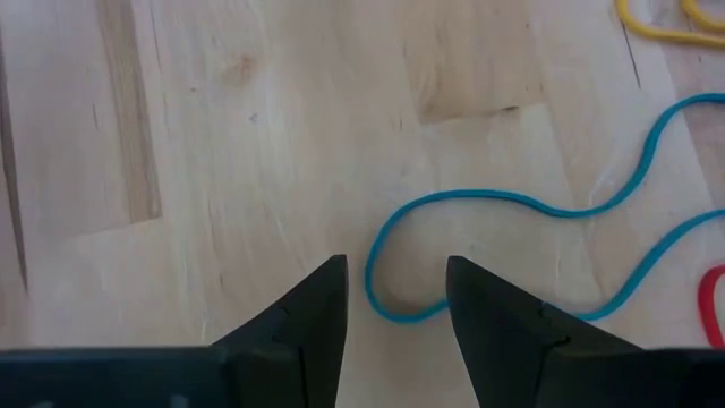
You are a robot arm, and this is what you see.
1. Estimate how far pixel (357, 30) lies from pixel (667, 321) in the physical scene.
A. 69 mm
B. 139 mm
B.
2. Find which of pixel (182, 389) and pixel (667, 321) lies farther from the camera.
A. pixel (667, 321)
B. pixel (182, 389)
A.
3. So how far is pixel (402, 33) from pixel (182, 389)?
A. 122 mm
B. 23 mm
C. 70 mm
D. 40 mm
A.
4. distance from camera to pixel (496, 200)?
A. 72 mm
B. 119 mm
B.
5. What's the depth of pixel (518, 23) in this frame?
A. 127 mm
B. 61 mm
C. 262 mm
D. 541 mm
A.
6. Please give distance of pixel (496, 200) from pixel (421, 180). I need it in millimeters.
25 mm
